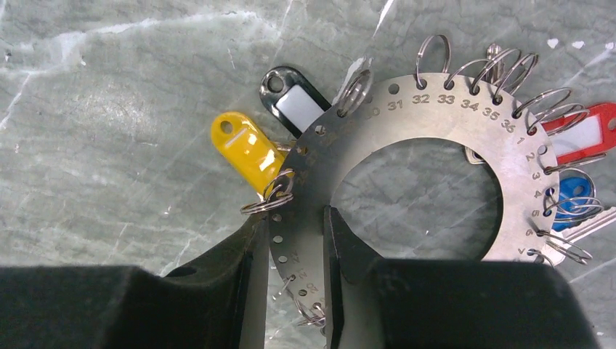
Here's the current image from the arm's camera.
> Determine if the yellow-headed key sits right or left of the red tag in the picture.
left
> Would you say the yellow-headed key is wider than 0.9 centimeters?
yes
